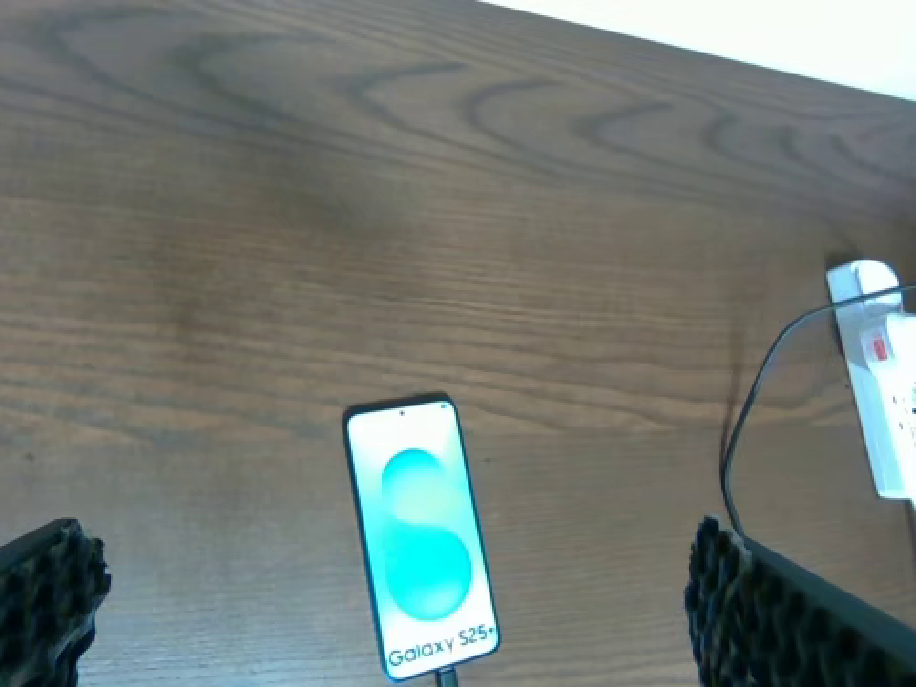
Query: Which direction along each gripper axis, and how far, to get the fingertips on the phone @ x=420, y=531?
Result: right by 0.5 in; down by 7.7 in; forward by 8.6 in
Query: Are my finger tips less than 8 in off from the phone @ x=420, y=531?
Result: no
